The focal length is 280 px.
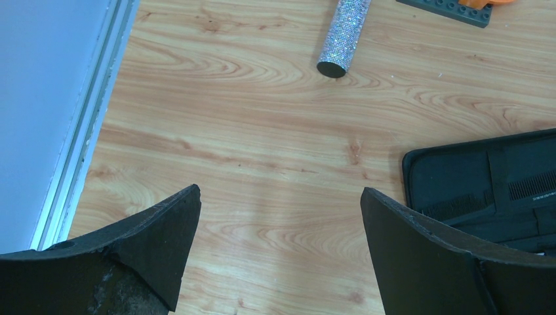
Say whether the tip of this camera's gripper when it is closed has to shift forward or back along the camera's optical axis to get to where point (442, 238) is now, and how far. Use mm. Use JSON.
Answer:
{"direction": "back", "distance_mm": 66}

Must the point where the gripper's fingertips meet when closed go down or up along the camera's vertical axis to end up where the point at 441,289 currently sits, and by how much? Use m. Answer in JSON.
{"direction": "down", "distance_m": 0.018}

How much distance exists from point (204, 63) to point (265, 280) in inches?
11.16

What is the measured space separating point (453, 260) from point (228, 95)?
33.6cm

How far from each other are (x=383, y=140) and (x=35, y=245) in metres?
0.475

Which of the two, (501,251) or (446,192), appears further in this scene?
(446,192)

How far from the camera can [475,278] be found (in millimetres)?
63

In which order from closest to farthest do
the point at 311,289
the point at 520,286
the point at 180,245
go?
the point at 520,286
the point at 180,245
the point at 311,289

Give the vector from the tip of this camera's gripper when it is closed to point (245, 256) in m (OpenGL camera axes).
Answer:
(-0.042, -0.095, -0.179)

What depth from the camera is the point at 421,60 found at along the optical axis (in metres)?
0.379

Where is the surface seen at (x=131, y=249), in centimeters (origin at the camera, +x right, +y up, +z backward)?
(-4.3, -2.6, -8.1)

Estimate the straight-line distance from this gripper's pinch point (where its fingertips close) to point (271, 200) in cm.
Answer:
19.5

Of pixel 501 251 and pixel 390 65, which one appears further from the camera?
pixel 390 65

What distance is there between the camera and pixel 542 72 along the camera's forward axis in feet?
1.235

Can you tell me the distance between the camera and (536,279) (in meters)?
0.049

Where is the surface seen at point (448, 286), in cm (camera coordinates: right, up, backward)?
(4.3, -3.3, -7.3)

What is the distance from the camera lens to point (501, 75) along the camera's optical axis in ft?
1.232

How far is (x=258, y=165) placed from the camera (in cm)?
35.0

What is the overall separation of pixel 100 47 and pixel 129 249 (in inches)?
17.80

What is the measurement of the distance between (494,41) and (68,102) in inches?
23.59

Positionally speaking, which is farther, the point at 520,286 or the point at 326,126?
the point at 326,126

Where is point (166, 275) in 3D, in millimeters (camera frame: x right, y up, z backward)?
(-44, -43, -106)

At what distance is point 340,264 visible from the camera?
12.89 inches

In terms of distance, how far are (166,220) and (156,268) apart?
0.017 m

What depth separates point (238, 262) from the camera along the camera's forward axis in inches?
12.88

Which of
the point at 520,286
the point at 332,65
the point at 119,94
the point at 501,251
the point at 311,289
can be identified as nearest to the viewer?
the point at 520,286

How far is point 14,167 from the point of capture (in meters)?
0.336
